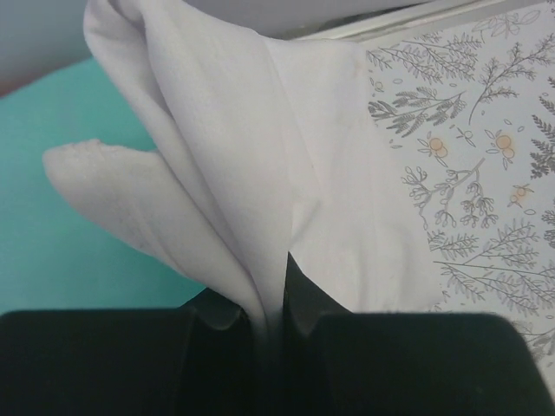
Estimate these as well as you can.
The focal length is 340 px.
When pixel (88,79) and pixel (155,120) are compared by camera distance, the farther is pixel (88,79).
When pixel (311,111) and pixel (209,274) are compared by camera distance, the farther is pixel (311,111).
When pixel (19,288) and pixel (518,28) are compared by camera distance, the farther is pixel (518,28).
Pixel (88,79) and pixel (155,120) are 16.1 cm apart.
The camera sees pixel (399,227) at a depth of 25.9 cm.
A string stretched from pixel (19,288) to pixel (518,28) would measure 43.5 cm.
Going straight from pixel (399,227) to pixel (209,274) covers 19.9 cm.
